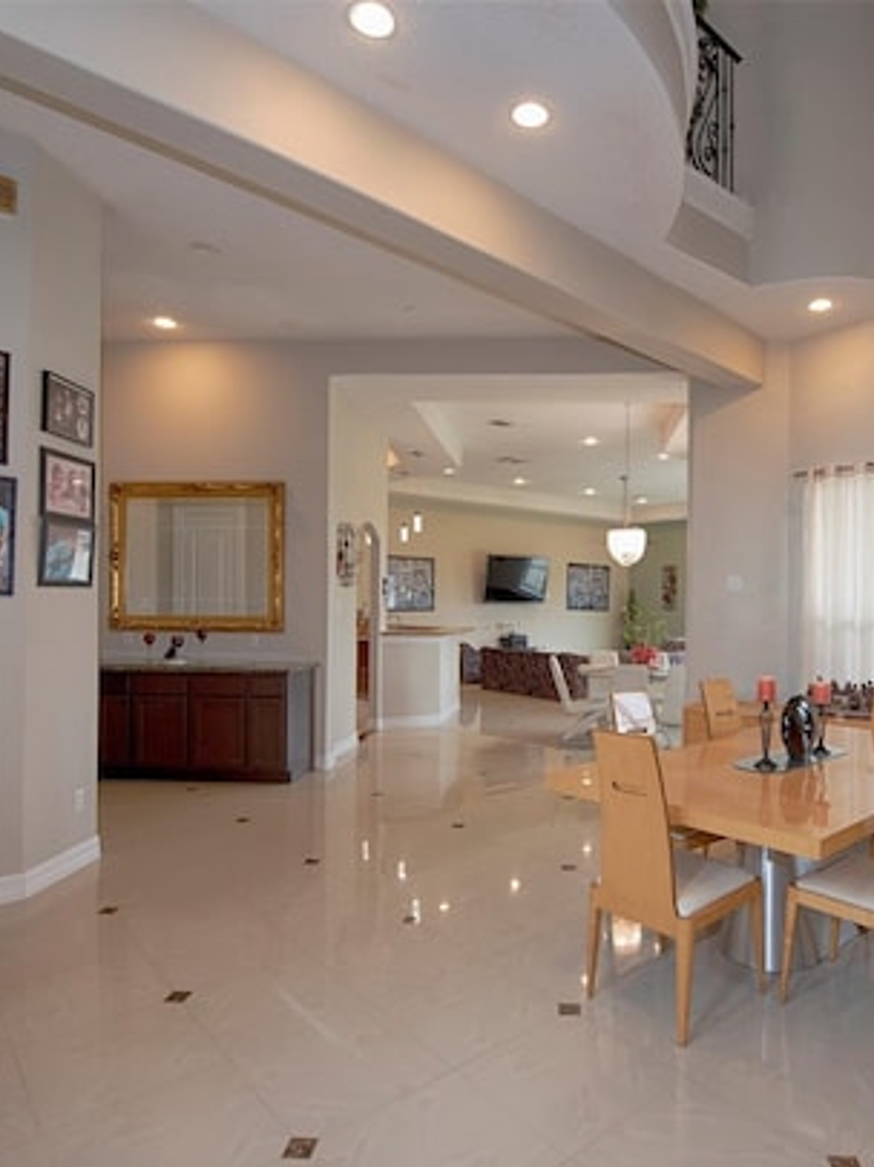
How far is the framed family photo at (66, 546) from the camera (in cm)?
394.0
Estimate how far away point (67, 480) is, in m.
3.98
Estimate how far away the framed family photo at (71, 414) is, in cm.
392.9
